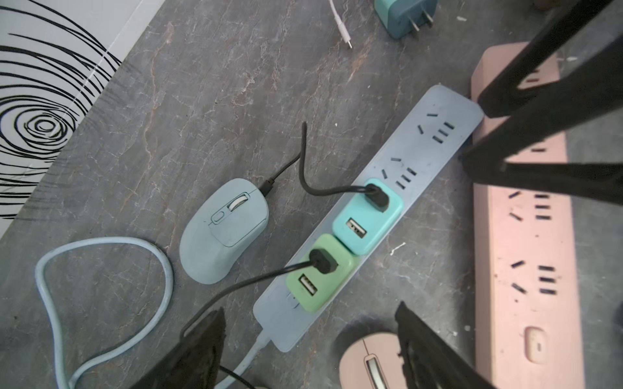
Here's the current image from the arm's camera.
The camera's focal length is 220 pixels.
In the camera's view, which way, left or right, should the pale blue wireless mouse be pushed to move it away from the gripper?
A) left B) right
Answer: A)
Looking through the camera, which side of the pale blue wireless mouse does the teal adapter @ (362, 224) not sit on, right or left?
A) left B) right
Answer: A)
Judging sizes from this photo as if everything were the same distance away, would you overestimate or underestimate the size of the green charger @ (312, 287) relative to the pale blue wireless mouse?
A) overestimate B) underestimate
Answer: A)
